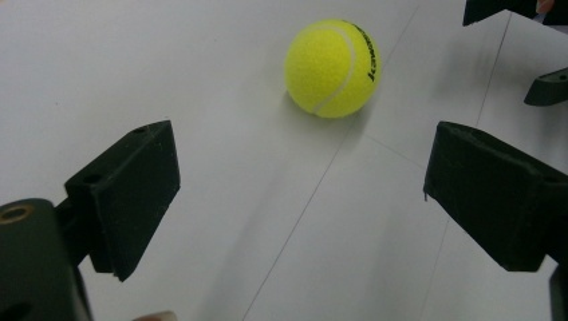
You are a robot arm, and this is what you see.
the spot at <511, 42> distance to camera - 308 mm
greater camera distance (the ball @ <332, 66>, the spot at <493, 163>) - the ball @ <332, 66>
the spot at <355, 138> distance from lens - 225 mm
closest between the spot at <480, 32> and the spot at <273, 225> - the spot at <273, 225>
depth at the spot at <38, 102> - 200 mm
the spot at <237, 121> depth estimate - 217 mm
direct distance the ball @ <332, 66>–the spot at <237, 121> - 81 mm
